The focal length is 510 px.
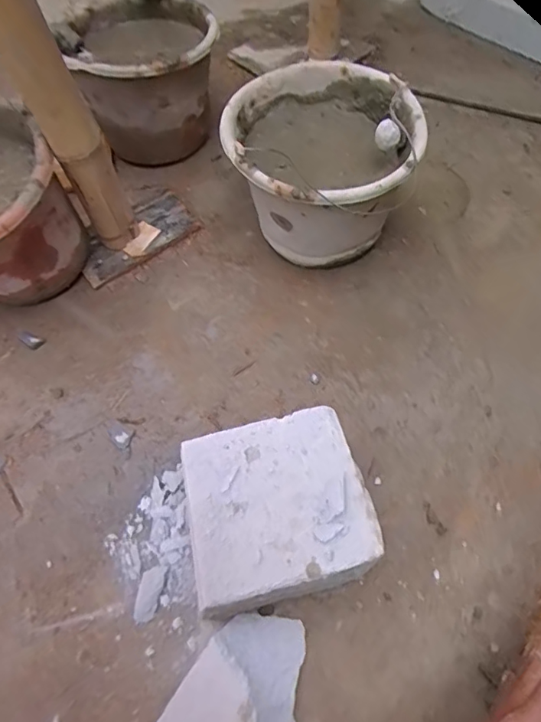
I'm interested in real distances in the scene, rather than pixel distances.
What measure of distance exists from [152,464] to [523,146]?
0.885 m

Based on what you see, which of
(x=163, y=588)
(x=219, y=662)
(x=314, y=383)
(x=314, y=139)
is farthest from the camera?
(x=314, y=139)

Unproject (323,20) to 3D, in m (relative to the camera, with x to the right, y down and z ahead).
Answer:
(0.110, -0.711, 1.049)

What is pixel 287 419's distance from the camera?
0.572 meters

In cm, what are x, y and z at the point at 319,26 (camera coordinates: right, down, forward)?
(10.3, -70.5, 105.9)

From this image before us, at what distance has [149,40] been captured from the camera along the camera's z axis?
973 mm

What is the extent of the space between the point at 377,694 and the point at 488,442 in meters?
0.317

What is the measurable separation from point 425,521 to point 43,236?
0.636 meters

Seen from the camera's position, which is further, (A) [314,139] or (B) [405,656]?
(A) [314,139]

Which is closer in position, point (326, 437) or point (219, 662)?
point (219, 662)

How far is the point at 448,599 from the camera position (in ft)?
1.813

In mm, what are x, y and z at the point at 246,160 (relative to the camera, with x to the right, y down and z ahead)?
(-32, -261, 656)

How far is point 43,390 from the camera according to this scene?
0.750 m

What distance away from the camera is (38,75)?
614 millimetres

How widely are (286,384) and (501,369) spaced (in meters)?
0.299

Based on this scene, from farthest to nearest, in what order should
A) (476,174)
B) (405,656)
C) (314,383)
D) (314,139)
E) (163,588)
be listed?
(476,174), (314,139), (314,383), (163,588), (405,656)

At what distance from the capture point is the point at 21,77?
0.615m

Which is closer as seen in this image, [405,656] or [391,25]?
[405,656]

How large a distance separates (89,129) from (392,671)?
0.735 meters

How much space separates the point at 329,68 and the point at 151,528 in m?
0.707

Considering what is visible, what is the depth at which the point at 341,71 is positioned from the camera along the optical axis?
766mm

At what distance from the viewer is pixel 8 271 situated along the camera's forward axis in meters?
0.750

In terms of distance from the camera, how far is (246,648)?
508 millimetres
